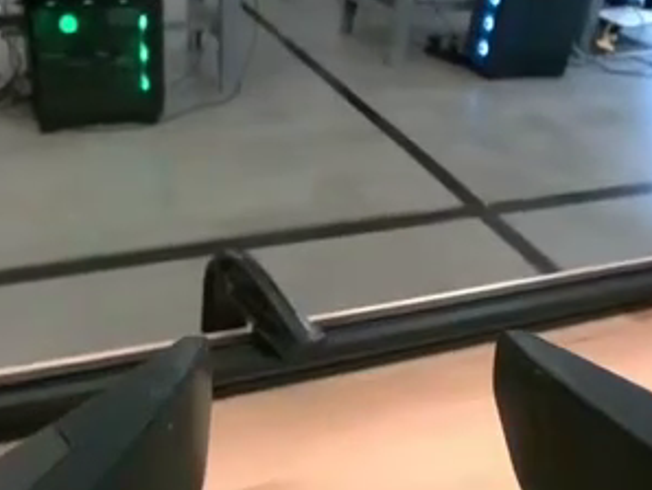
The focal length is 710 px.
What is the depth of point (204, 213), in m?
2.056
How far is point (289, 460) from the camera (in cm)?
29.1
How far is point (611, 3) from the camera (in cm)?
403.0
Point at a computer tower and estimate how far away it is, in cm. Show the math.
Pixel: (528, 22)
Edge pixels: (471, 21), (585, 21)
Size in pixels = 585 - 471 = 114 px
Real size ~ 50.7 cm
Distance from the camera = focal length * real size / size in pixels = 710 * 50.7 / 114 = 315.8 cm
